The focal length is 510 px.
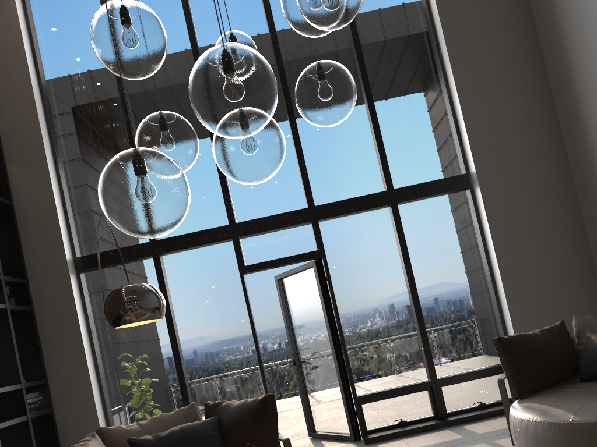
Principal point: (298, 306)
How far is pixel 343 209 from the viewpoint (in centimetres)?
539

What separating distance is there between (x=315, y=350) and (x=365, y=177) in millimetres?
1985

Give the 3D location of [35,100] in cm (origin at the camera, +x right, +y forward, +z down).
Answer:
(-273, 529, -214)

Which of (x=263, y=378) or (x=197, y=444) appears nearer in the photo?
(x=197, y=444)

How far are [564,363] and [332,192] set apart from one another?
2830mm

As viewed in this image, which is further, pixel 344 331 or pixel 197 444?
pixel 344 331

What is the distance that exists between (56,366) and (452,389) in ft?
13.4

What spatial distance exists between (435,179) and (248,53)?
4.58m

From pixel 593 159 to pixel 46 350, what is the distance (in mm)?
5668

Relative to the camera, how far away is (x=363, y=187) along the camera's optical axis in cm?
550

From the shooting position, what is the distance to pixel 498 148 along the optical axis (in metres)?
5.25

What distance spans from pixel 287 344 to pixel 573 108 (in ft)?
60.4

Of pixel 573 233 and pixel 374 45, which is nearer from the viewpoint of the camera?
pixel 573 233

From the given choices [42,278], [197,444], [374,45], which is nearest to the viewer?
[197,444]

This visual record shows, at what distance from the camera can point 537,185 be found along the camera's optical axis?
17.2ft

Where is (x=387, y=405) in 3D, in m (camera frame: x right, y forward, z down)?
(0.94, 5.38, 1.05)

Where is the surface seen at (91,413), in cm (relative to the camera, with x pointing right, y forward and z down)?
(-209, 513, 108)

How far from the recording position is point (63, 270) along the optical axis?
5199 mm

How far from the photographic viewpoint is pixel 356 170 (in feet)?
18.1

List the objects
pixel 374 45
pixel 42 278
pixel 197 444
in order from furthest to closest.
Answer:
pixel 374 45 > pixel 42 278 > pixel 197 444

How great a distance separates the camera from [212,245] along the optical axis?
18.0 ft

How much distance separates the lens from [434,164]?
5515mm

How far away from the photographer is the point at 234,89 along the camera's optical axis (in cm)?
127
